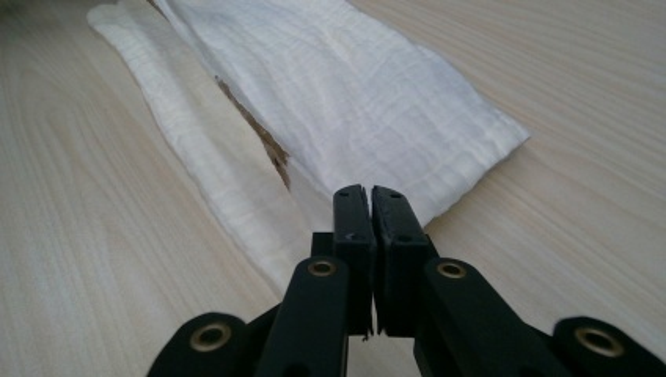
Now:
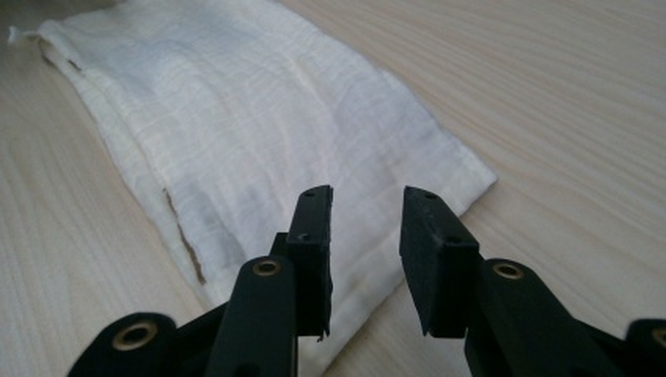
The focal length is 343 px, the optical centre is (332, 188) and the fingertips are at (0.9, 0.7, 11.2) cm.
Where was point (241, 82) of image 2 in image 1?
[280, 51]
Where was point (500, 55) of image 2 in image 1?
[515, 37]
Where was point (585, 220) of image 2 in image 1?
[600, 186]
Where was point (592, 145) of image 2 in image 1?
[606, 119]
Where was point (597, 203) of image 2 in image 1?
[612, 171]
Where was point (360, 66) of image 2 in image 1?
[396, 40]
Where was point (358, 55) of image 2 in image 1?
[394, 31]
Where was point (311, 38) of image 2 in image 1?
[348, 14]
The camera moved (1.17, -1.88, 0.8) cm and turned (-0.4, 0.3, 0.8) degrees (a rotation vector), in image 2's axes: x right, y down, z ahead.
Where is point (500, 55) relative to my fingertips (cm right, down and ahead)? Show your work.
Same point in image 1: (515, 37)
Lens distortion: small
With the camera's turn undone = (515, 37) rotated by (0.4, -0.3, -0.8) degrees = (511, 32)
Shift in y = 32 - 55 = -23 px
Pixels from centre = 32 - 188 = -156 px
Depth = (focal length * move down - pixels from centre * move ahead) / shift = (343 * (-1.88) - (-156) * 0.8) / (-23) = (-644.84 - (-124.8)) / (-23) = -520.04 / (-23) = 22.6 cm
Right of the camera = (x - centre x) * depth / focal length = (500 - 332) * 22.6 / 343 = 11.1 cm
Down from the camera = (y - centre y) * depth / focal length = (55 - 188) * 22.6 / 343 = -8.8 cm
From the fingertips = (right, down, depth) - fingertips = (11.1, -8.8, 22.6) - (0.9, 0.7, 11.2) = (10.2, -9.5, 11.4) cm
Between the fingers? no
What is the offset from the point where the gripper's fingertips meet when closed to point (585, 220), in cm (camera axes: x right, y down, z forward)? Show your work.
Same point in image 1: (600, 186)
Lens distortion: small
With the camera's turn undone = (600, 186) rotated by (0.4, -0.3, -0.8) degrees = (597, 180)
Shift in y = 180 - 220 = -40 px
Pixels from centre = 180 - 188 = -8 px
Depth = (focal length * move down - pixels from centre * move ahead) / shift = (343 * (-1.88) - (-8) * 0.8) / (-40) = (-644.84 - (-6.4)) / (-40) = -638.44 / (-40) = 16.0 cm
Right of the camera = (x - centre x) * depth / focal length = (585 - 332) * 16.0 / 343 = 11.8 cm
Down from the camera = (y - centre y) * depth / focal length = (220 - 188) * 16.0 / 343 = 1.5 cm
From the fingertips = (right, down, depth) - fingertips = (11.8, 1.5, 16.0) - (0.9, 0.7, 11.2) = (10.9, 0.8, 4.8) cm
Between the fingers? no
